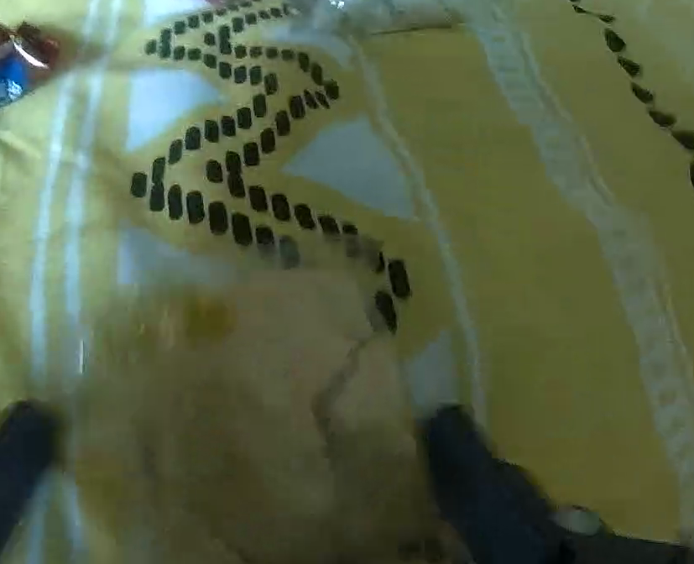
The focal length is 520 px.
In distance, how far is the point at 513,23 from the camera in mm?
221

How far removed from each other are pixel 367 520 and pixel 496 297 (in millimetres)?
68

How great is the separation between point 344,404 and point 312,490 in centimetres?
2.0

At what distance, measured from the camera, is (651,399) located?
0.425 feet

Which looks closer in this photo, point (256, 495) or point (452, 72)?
point (256, 495)

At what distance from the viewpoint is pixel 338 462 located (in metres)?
0.104

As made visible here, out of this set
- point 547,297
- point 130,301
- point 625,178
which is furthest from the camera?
point 625,178

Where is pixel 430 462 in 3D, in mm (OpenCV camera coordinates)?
(19, 38, 104)

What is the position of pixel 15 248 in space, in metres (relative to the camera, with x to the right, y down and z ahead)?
(-0.087, -0.009, 0.115)

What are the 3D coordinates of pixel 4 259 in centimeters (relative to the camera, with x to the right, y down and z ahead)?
(-8.9, -0.6, 11.3)

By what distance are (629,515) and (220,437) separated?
11.2 cm

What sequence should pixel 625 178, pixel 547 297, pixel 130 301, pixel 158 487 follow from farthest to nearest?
pixel 625 178 → pixel 547 297 → pixel 130 301 → pixel 158 487

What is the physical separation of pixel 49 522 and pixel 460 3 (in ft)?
0.830

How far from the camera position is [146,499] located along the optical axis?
94mm

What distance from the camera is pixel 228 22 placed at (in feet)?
0.595

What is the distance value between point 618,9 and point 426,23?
168 mm

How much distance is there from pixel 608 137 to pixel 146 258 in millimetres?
182

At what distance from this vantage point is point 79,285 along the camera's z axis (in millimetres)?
115

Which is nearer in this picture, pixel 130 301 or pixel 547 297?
pixel 130 301

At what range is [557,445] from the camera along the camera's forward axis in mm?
121

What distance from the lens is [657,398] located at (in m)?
0.130

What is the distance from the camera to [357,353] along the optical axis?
0.118m

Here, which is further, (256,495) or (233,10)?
(233,10)
